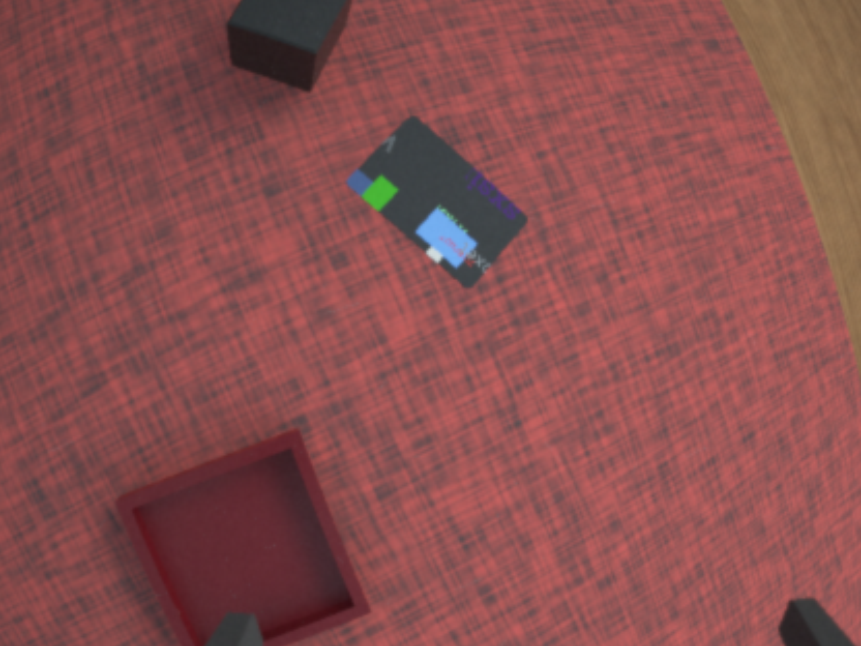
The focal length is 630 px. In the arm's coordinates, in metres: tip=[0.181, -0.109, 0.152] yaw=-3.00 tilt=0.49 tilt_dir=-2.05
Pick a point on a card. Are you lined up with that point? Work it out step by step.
Card: at (437, 201)
Going straight down, the gripper lands at: (370, 467)
Error right in the picture ≈ 0.036 m
Error up in the picture ≈ 0.136 m
Picture right, in the arm's axes = (cos(yaw), sin(yaw)) = (cos(-3.00), sin(-3.00)) = (-0.990, -0.141)
Picture up, in the arm's axes = (-sin(yaw), cos(yaw)) = (0.141, -0.990)
Move = error right * picture right + error up * picture up = 0.036 * (-0.990, -0.141) + 0.136 * (0.141, -0.990) = (-0.016, -0.140) m
Goal = tip + move = (0.181, -0.109) + (-0.016, -0.140) = (0.165, -0.249) m
Distance to move = sqrt((-0.016)^2 + (-0.140)^2) = 0.141 m
Lined up (within 0.02 m)? 0.141 >= 0.02, so no
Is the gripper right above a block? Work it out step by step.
Block: at (288, 21)
Going straight down, the gripper lands at: (370, 467)
Error right in the picture ≈ -0.048 m
Error up in the picture ≈ 0.211 m
Picture right, in the arm's axes = (cos(yaw), sin(yaw)) = (cos(-3.00), sin(-3.00)) = (-0.990, -0.141)
Picture up, in the arm's axes = (-sin(yaw), cos(yaw)) = (0.141, -0.990)
Move = error right * picture right + error up * picture up = -0.048 * (-0.990, -0.141) + 0.211 * (0.141, -0.990) = (0.077, -0.202) m
Goal = tip + move = (0.181, -0.109) + (0.077, -0.202) = (0.258, -0.311) m
Distance to move = sqrt(0.077^2 + (-0.202)^2) = 0.216 m
Lined up (within 0.02 m)? 0.216 >= 0.02, so no
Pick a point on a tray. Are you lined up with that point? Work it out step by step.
Tray: at (245, 547)
Going straight down, the gripper lands at: (370, 467)
Error right in the picture ≈ -0.065 m
Error up in the picture ≈ -0.038 m
Picture right, in the arm's axes = (cos(yaw), sin(yaw)) = (cos(-3.00), sin(-3.00)) = (-0.990, -0.141)
Picture up, in the arm's axes = (-sin(yaw), cos(yaw)) = (0.141, -0.990)
Move = error right * picture right + error up * picture up = -0.065 * (-0.990, -0.141) + (-0.038) * (0.141, -0.990) = (0.059, 0.047) m
Goal = tip + move = (0.181, -0.109) + (0.059, 0.047) = (0.240, -0.062) m
Distance to move = sqrt(0.059^2 + 0.047^2) = 0.075 m
Lined up (within 0.02 m)? 0.075 >= 0.02, so no
